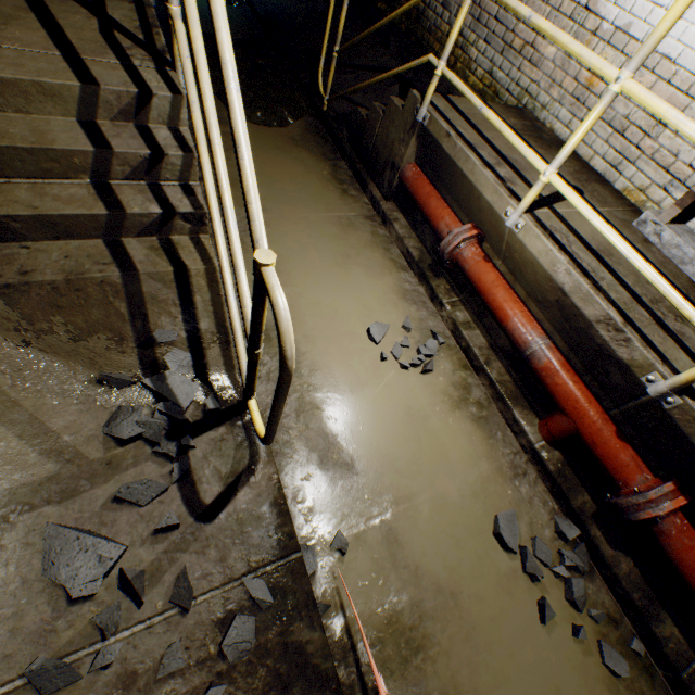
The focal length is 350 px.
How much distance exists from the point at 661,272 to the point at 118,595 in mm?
3400

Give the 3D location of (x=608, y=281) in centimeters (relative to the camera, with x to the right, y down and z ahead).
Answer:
(152, -38, 202)

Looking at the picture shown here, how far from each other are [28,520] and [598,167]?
4.32m

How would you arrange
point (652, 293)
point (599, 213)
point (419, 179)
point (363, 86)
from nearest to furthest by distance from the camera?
point (652, 293)
point (599, 213)
point (419, 179)
point (363, 86)

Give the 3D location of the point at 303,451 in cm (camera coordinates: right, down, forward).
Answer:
(-25, 60, 200)

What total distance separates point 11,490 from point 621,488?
9.47 feet

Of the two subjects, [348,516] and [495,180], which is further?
[495,180]

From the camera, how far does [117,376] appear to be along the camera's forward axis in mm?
1688

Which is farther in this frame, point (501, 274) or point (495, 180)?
point (501, 274)

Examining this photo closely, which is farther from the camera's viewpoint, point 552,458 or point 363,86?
point 363,86

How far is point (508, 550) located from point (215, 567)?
1.60m

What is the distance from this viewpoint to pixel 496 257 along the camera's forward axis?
8.79ft

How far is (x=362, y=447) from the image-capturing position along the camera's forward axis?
2109mm

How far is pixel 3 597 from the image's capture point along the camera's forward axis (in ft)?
3.76

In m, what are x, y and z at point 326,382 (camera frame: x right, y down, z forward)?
(-0.14, 0.23, 2.29)

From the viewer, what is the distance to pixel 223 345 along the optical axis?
1955 mm

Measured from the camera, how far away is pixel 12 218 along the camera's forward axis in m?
1.58

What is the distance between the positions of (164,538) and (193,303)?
1.13 meters

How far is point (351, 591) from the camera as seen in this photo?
1.70 meters

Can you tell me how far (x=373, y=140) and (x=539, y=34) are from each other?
1748 mm

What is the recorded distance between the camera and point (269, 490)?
172cm

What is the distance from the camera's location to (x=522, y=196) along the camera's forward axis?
2328mm

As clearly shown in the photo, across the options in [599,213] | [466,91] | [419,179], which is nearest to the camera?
[466,91]
